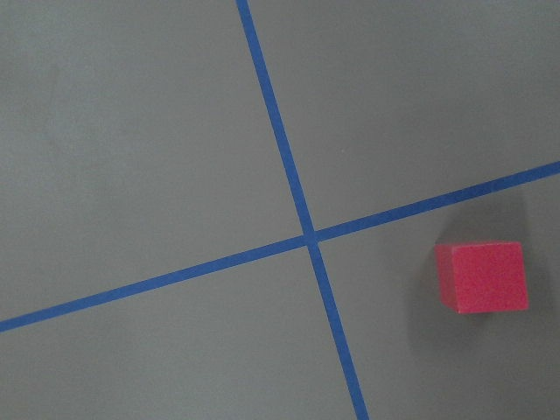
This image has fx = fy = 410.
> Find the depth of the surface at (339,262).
36.1 cm
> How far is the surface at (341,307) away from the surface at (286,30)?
25.5 cm
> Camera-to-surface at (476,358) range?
34.6 cm
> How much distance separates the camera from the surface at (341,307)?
36.0 cm
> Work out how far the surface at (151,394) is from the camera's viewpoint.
37.9 cm
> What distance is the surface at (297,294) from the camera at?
36.5 cm
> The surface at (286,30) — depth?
37.0 cm
